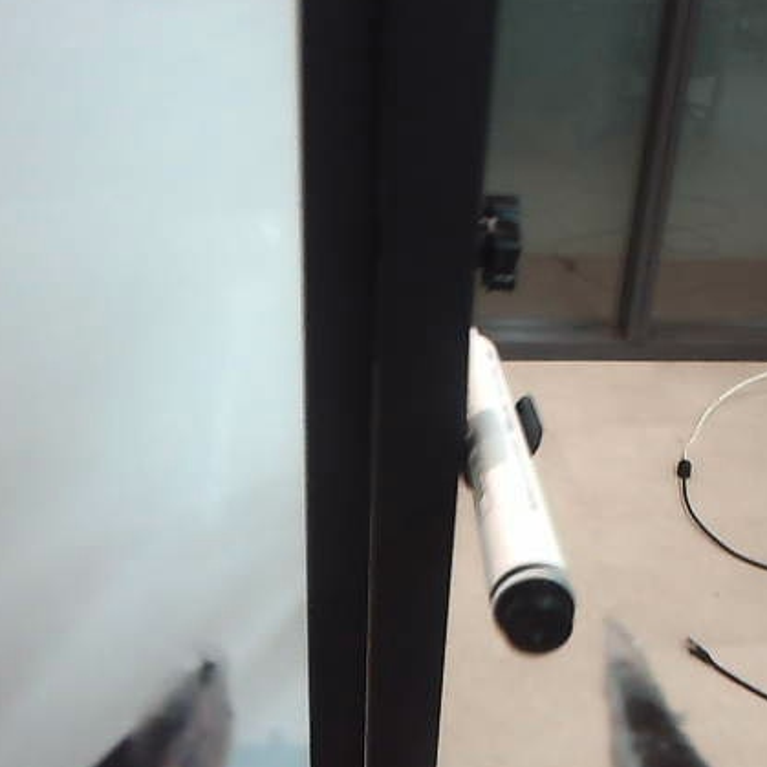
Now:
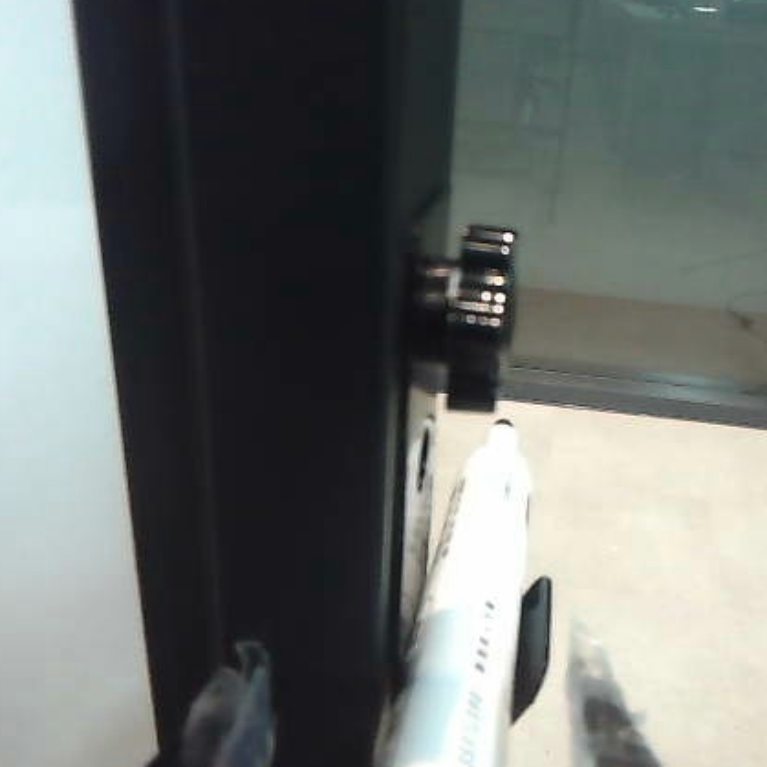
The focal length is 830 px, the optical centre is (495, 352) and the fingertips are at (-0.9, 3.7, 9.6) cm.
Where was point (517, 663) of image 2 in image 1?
[525, 433]
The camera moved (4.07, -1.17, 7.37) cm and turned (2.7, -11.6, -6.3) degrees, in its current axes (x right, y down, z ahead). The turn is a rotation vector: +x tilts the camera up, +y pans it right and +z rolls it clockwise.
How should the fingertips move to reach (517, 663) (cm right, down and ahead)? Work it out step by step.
Same point in image 1: (525, 433)
Lens distortion: small
With the camera's turn undone = (525, 433) rotated by (-2.7, 11.6, 6.3) degrees = (686, 488)
Parallax in y = 488 - 663 = -175 px
Pixels from centre = 488 - 352 = 136 px
Depth = (focal length * move down - pixels from centre * move ahead) / parallax = (830 * (-1.17) - 136 * 7.37) / (-175) = (-971.1 - 1002.32) / (-175) = -1973.42 / (-175) = 11.3 cm
Right of the camera = (x - centre x) * depth / focal length = (517 - 495) * 11.3 / 830 = 0.3 cm
Down from the camera = (y - centre y) * depth / focal length = (663 - 352) * 11.3 / 830 = 4.2 cm
Offset = (right, down, depth) - fingertips = (0.3, 4.2, 11.3) - (-0.9, 3.7, 9.6) = (1.2, 0.5, 1.7) cm
Between the fingers? maybe
